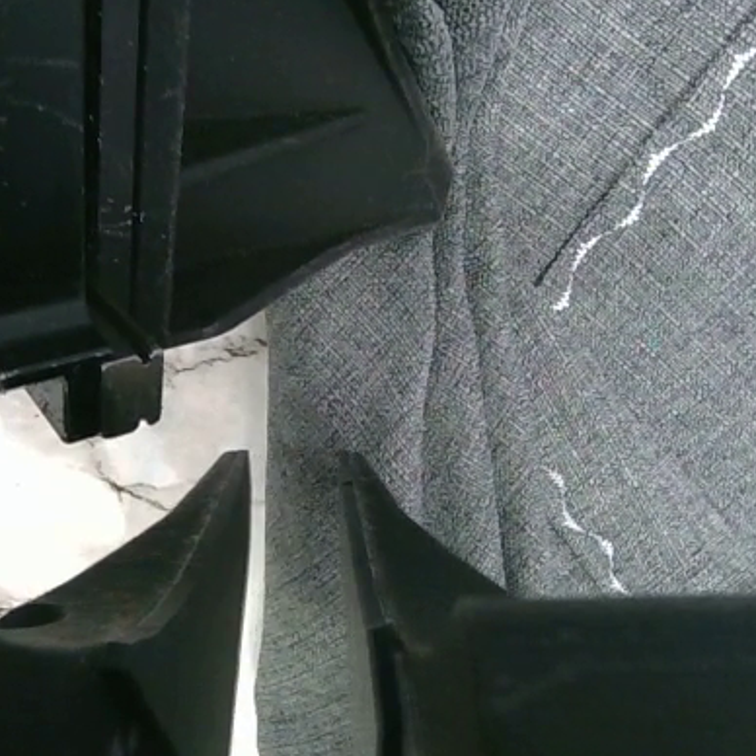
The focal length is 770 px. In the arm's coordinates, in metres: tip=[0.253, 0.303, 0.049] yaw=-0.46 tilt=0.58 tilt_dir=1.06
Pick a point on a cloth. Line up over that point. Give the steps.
Cloth: pixel (651, 371)
Going straight down, the gripper lands at: (294, 441)
Gap right in the image ≈ 0.085 m
Gap up in the image ≈ 0.009 m
Image right, in the arm's axes = (cos(yaw), sin(yaw)) = (cos(-0.46), sin(-0.46)) = (0.896, -0.444)
Image up, in the arm's axes = (-sin(yaw), cos(yaw)) = (0.444, 0.896)
Move = gap right × image right + gap up × image up = 0.085 × (0.896, -0.444) + 0.009 × (0.444, 0.896) = (0.080, -0.030) m
Target = tip + move = (0.253, 0.303) + (0.080, -0.030) = (0.333, 0.273) m
Length of the move = √(0.080² + (-0.030)²) = 0.085 m
Lined up before moving (within 0.02 m)? 0.085 ≥ 0.02, so no
